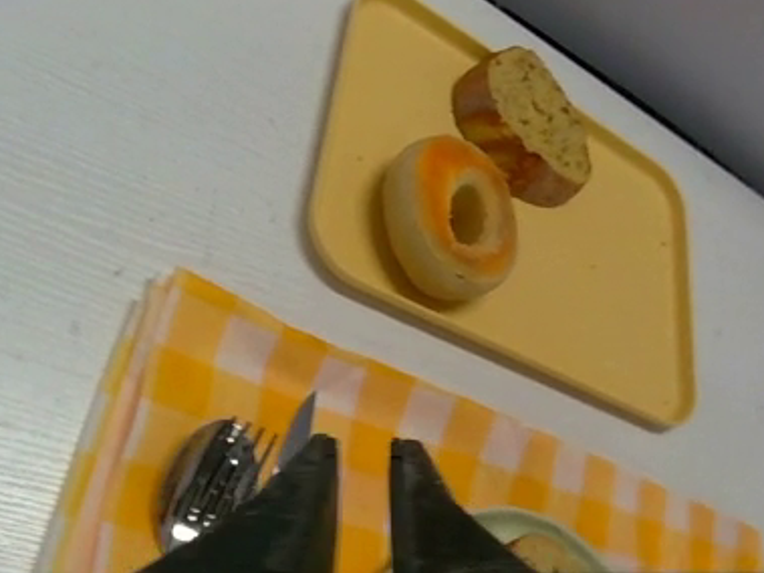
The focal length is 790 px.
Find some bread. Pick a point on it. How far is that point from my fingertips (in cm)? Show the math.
Where the fingertips would meet: at (363, 456), depth ≈ 14.9 cm
Bread: at (513, 107), depth ≈ 50.4 cm
Ahead = object depth - fingertip depth = 50.4 - 14.9 = 35.5 cm
Right of the fingertips ≈ 8.3 cm
Down from the fingertips ≈ -18.2 cm
Total distance = √(ahead² + right² + down²) = √(35.5² + 8.3² + (-18.2)²) = 40.7 cm
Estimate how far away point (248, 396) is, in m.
0.36
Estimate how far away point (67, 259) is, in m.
0.34
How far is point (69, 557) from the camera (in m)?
0.30
